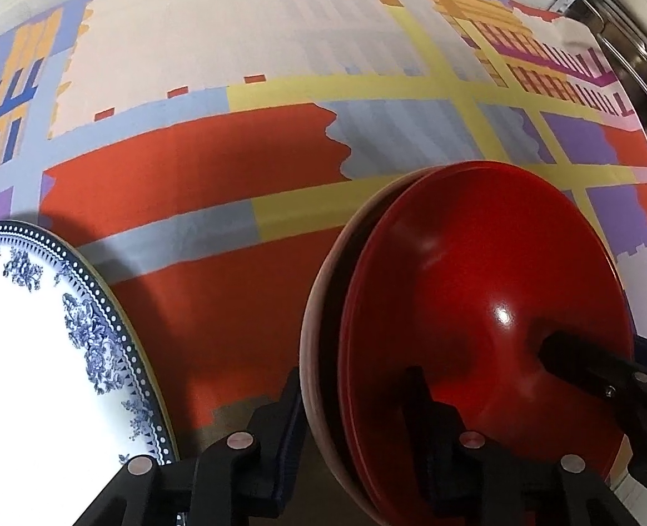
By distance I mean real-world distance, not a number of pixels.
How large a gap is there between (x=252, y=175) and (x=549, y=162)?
0.23 meters

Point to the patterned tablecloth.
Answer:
(248, 51)

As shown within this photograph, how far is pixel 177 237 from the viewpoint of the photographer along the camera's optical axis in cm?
15.4

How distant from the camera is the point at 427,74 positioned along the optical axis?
9.04 inches

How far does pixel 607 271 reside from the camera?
0.332ft

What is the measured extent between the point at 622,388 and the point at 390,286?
9.3cm

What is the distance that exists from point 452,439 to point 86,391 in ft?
0.43

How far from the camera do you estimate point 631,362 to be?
8.1cm

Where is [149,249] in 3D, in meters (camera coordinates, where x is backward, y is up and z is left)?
(-0.150, 0.008, 0.084)

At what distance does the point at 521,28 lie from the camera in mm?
322

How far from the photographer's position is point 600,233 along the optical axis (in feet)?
0.72

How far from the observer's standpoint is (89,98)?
0.561 feet

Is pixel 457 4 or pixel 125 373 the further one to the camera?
pixel 457 4

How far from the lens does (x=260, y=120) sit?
0.18 meters

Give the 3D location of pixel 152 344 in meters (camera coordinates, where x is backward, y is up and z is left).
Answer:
(-0.136, -0.034, 0.077)

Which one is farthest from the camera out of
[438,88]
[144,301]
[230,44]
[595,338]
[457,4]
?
[457,4]

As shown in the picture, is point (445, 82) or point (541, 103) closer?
point (445, 82)

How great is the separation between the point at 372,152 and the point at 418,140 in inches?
1.40
